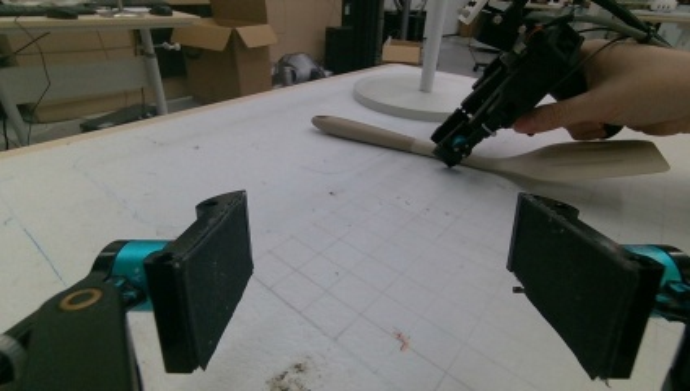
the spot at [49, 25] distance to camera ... 1114 mm
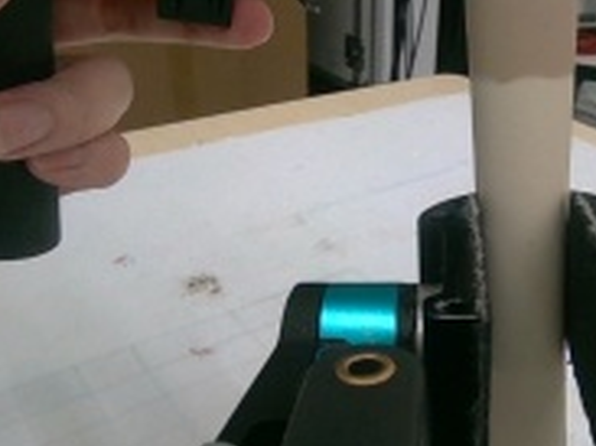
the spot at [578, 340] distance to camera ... 87 mm
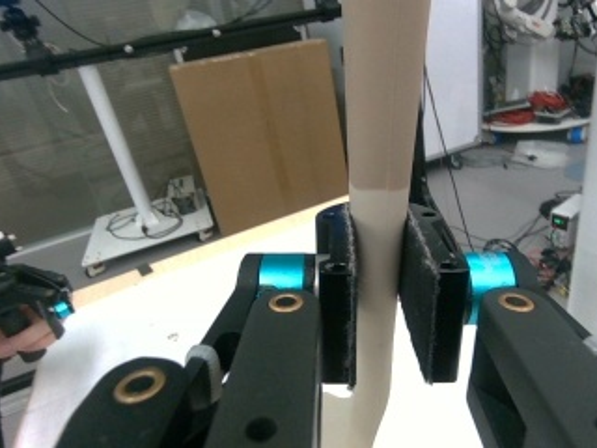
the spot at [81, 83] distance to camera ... 2423 mm
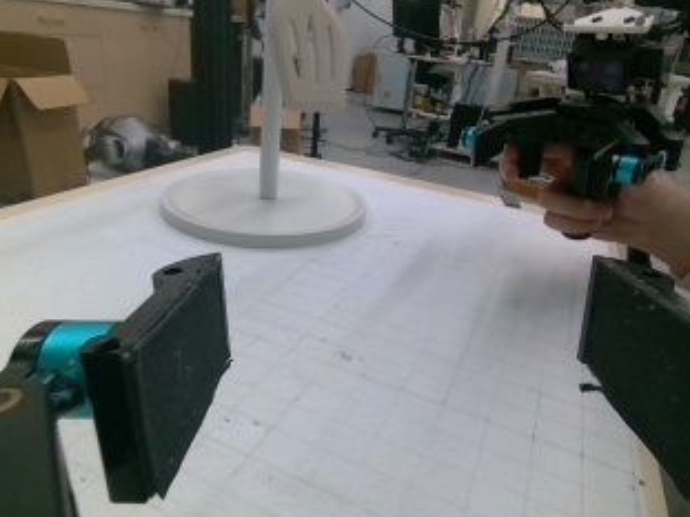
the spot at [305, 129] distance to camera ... 3064 mm
